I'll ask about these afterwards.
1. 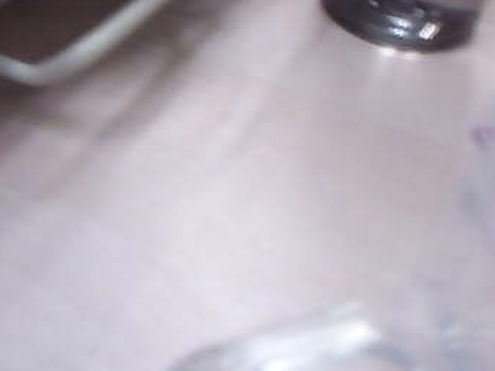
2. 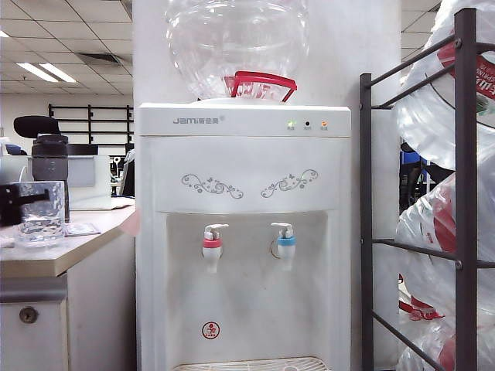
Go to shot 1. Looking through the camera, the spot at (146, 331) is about 16.0 cm away.
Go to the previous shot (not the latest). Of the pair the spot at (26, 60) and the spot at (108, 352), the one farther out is the spot at (26, 60).
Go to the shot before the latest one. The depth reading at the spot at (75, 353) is 15.4 cm.
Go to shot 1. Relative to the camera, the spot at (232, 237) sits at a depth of 18.6 cm.
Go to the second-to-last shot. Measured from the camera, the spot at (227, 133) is 21.9 cm away.
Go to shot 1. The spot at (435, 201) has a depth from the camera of 20.7 cm.
